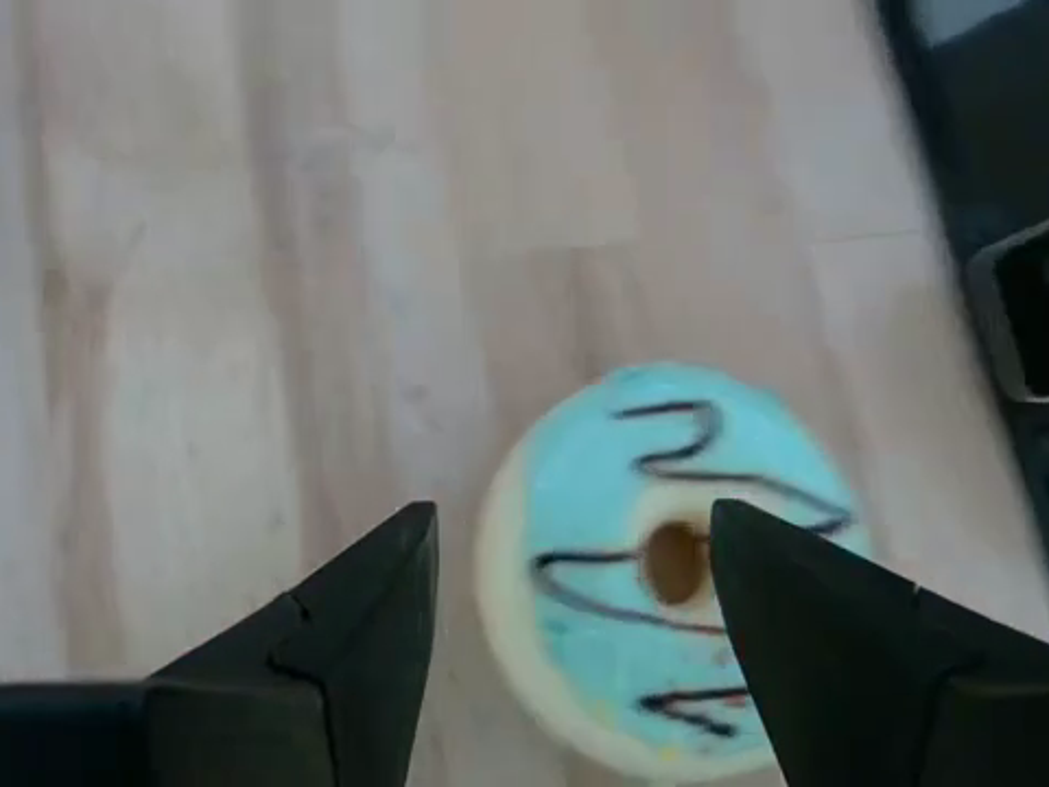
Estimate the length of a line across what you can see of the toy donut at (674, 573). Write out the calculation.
Real size ≈ 7.7 cm
Edge pixels: (576, 747), (740, 384)
Size in pixels = √((740 − 576)² + (747 − 384)²) = 398 px
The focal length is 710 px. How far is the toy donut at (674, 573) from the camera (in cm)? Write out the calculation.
Distance from the camera = focal length × real size / size in pixels = 710 × 7.7 / 398 = 13.7 cm
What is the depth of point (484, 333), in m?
0.164
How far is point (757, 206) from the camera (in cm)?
18.6
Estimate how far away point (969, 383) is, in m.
0.187
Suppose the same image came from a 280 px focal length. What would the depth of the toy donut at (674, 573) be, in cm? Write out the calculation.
Distance from the camera = focal length × real size / size in pixels = 280 × 7.7 / 398 = 5.4 cm
